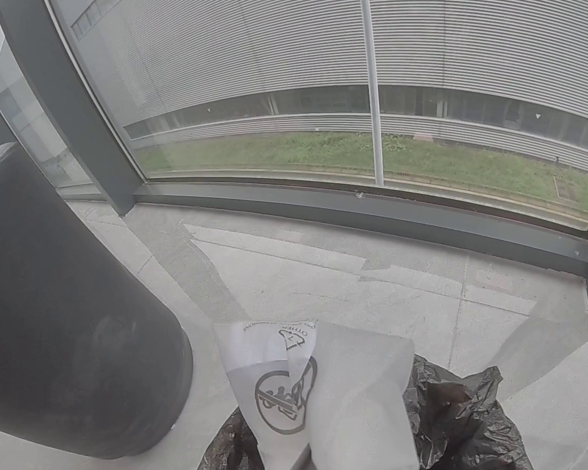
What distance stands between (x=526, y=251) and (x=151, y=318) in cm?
67.6

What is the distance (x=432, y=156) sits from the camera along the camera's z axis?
497mm

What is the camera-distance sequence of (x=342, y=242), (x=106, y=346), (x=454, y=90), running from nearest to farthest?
(x=106, y=346) → (x=454, y=90) → (x=342, y=242)

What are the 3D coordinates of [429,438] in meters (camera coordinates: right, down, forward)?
(0.096, 0.145, 0.145)

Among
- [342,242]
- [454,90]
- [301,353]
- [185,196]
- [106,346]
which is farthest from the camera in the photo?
[185,196]

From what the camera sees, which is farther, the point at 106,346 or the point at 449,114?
the point at 449,114

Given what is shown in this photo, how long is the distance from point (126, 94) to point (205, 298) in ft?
2.274

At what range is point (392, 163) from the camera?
1.819ft

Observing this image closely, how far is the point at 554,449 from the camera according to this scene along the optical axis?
0.632ft

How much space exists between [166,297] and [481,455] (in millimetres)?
670

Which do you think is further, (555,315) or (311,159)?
(311,159)

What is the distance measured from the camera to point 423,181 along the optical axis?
540 mm

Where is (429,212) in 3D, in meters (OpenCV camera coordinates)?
(0.276, -0.054, 0.526)

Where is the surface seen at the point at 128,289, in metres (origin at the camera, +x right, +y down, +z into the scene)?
(-0.245, 0.070, 0.370)

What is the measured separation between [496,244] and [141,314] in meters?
0.629

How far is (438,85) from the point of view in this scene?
409 mm

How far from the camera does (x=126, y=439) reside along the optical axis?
311mm

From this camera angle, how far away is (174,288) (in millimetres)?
638

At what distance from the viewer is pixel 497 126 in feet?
1.284

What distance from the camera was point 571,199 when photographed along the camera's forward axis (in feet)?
1.208

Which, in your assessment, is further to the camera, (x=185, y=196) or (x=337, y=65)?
(x=185, y=196)

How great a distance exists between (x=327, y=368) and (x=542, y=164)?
55.6cm

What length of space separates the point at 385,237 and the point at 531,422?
1.449 ft
